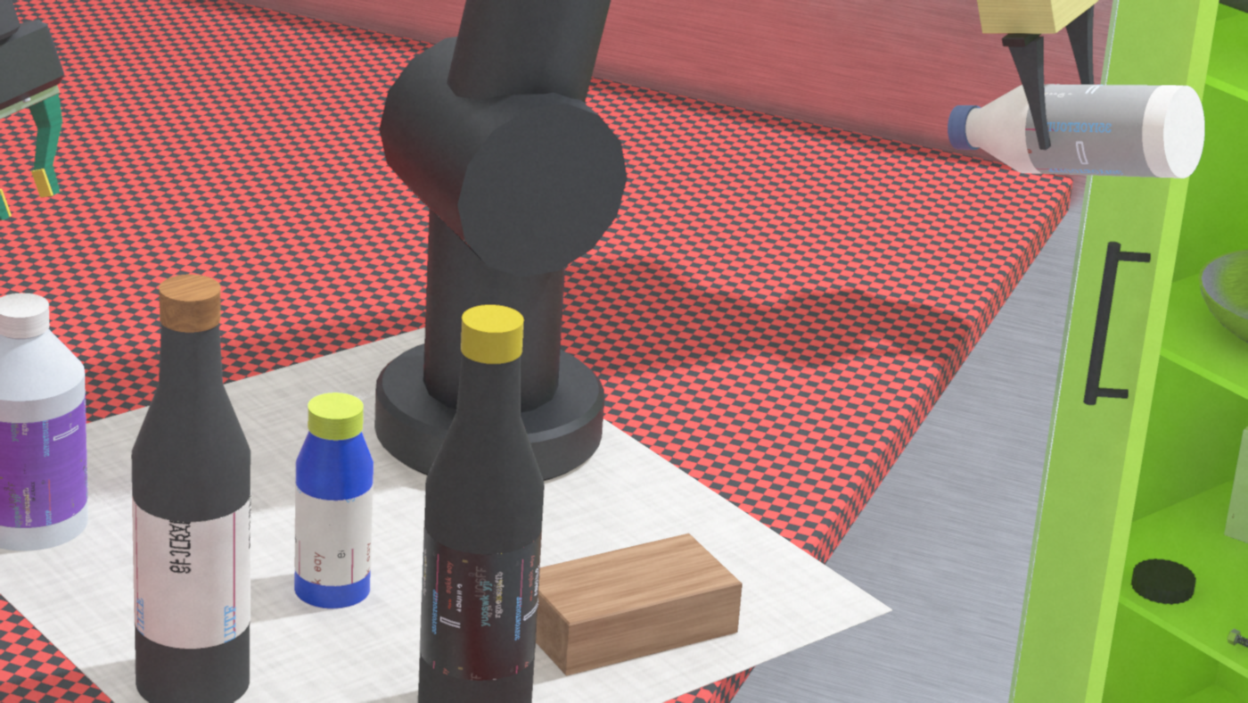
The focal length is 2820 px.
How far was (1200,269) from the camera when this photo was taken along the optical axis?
106.18 inches

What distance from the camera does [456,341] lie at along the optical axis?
1685mm

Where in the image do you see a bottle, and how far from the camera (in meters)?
[482, 530], 1.397 meters

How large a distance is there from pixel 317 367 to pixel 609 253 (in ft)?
0.897

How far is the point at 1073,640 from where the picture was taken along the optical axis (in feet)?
8.182

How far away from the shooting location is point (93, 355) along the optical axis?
181.4 centimetres

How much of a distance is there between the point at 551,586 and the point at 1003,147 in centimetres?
51.1

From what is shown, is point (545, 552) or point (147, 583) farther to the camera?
point (545, 552)

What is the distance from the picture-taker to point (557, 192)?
1.627 metres

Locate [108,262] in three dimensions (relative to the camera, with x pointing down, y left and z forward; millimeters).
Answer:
(-61, 354, 1937)

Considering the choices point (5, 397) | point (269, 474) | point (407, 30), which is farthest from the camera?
point (407, 30)

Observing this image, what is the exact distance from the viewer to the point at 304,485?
1534 mm

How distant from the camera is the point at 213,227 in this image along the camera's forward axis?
1.998 meters

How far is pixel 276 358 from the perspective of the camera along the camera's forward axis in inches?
71.93

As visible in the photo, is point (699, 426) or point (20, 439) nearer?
point (20, 439)

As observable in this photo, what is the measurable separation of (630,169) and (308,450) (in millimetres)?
660

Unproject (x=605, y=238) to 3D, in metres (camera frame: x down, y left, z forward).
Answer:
(-0.081, 0.013, 2.024)

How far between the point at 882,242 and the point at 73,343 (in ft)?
1.943
